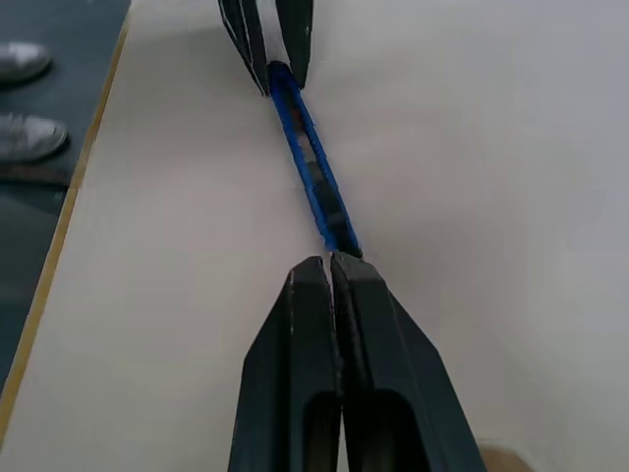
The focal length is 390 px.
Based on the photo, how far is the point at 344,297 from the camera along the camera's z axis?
0.072 meters

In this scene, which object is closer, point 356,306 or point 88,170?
point 356,306

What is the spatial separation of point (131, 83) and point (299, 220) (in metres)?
0.117

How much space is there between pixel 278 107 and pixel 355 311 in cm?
13.0

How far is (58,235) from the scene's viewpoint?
5.93 inches

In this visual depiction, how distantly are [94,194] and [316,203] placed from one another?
93mm

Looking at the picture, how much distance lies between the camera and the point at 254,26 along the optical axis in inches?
6.75

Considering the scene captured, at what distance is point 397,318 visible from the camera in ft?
0.228

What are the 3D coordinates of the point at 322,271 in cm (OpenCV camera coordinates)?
(0.3, 0.8, 8.3)

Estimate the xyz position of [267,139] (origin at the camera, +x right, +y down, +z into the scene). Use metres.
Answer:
(-0.019, -0.043, 0.174)

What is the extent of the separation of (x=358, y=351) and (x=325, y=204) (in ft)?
0.283

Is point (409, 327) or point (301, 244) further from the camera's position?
point (301, 244)

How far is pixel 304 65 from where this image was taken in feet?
0.574

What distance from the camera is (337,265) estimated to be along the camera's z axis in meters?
0.083

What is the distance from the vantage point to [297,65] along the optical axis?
0.574ft

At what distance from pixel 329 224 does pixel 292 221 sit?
1.9 cm

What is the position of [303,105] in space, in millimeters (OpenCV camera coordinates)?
(-3, -58, 175)

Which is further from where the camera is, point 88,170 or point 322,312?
point 88,170

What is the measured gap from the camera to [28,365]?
126 mm

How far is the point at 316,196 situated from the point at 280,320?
0.269ft

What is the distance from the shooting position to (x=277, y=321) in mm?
71
